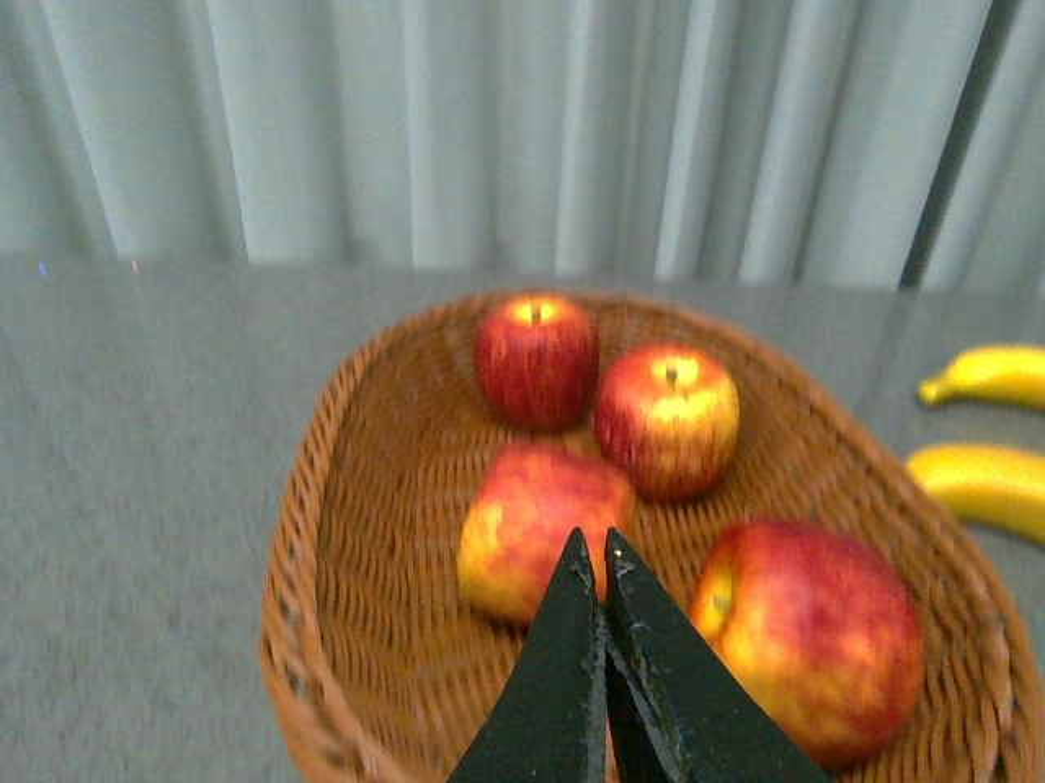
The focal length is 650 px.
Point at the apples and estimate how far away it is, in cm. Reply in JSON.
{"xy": [667, 418], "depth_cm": 29.0}
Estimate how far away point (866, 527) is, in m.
0.26
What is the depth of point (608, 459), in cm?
31.5
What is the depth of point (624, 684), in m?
0.08
